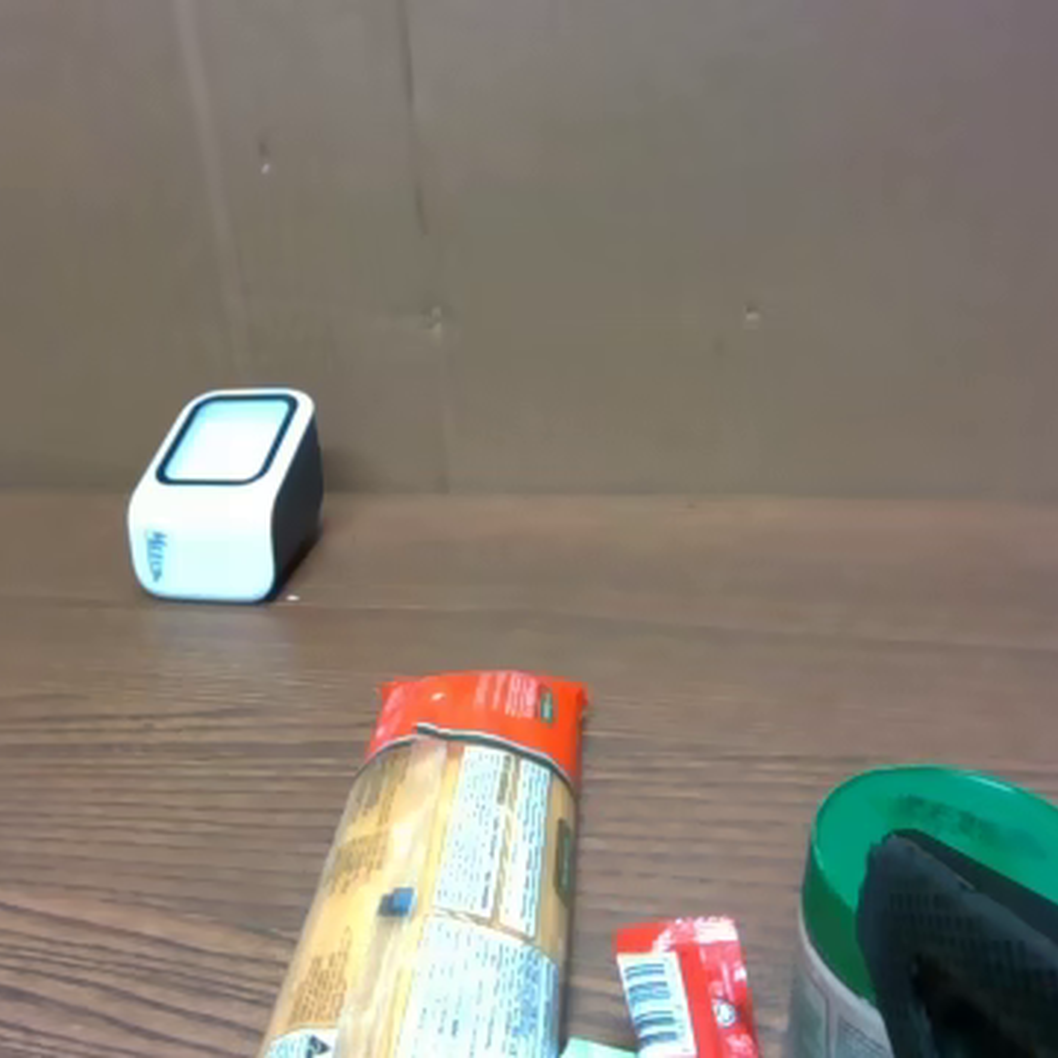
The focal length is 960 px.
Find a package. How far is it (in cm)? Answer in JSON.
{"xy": [427, 965], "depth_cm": 26.5}
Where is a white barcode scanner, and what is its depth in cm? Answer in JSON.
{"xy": [230, 489], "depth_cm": 53.2}
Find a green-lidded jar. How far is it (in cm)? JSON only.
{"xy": [988, 818], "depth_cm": 22.9}
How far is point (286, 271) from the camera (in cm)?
62.2
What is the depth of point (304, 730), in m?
0.427
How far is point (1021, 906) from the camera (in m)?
0.074
